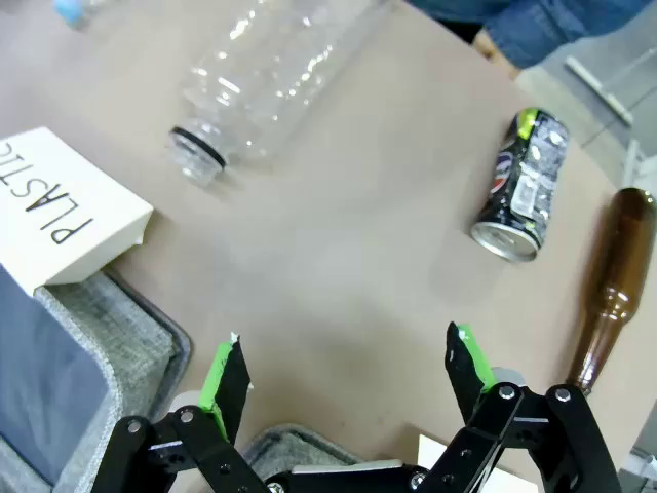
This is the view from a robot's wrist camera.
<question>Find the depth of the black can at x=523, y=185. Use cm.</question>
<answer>about 23.2 cm</answer>
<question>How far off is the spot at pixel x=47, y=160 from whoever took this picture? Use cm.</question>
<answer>about 18.9 cm</answer>
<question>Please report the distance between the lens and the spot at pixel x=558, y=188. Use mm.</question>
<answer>about 284 mm</answer>
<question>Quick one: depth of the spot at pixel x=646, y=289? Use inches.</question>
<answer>about 11.3 in</answer>
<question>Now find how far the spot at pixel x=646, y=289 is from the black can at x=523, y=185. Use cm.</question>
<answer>about 22.0 cm</answer>
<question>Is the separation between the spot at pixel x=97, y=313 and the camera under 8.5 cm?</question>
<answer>nope</answer>
